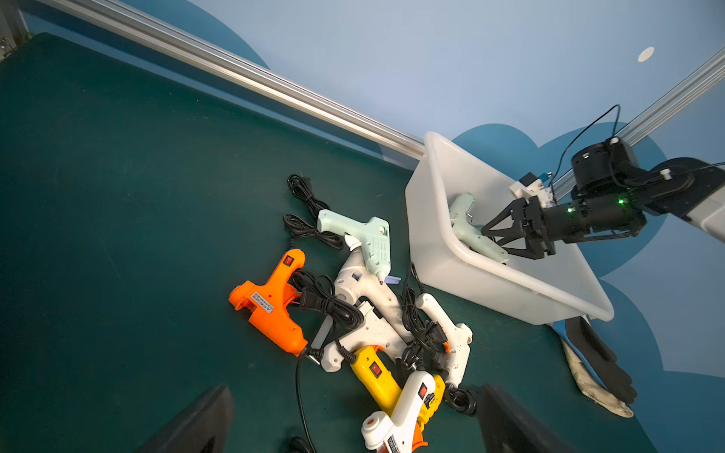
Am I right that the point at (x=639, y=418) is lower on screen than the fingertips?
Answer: yes
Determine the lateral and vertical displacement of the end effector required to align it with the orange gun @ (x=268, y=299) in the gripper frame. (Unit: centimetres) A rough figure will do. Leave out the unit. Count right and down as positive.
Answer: -10, 10
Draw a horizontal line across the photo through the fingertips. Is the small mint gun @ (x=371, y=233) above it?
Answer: yes
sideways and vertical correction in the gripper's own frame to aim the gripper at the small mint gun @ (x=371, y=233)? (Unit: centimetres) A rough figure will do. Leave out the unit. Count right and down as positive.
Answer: 2, 7
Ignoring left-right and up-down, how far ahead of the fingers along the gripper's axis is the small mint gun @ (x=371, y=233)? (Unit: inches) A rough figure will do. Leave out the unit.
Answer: 10
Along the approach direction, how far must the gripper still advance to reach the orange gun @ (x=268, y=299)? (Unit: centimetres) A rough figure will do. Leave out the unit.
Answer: 16
